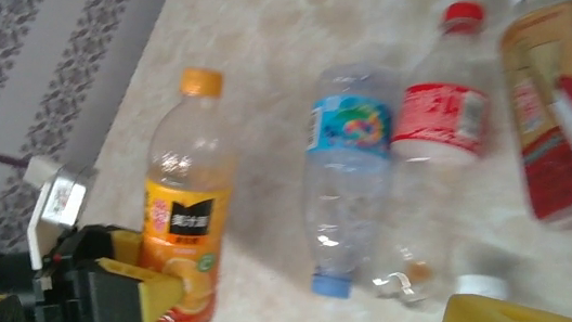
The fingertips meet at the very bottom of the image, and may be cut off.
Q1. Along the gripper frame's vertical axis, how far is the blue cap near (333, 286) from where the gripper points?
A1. 167 millimetres down

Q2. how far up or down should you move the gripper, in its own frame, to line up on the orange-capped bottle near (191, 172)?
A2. 69 millimetres down

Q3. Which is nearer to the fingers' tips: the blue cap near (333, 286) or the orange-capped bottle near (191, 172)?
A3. orange-capped bottle

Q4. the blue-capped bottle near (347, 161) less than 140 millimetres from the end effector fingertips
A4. No

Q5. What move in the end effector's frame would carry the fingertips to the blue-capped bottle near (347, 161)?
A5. 93 millimetres right, 80 millimetres down, 236 millimetres forward

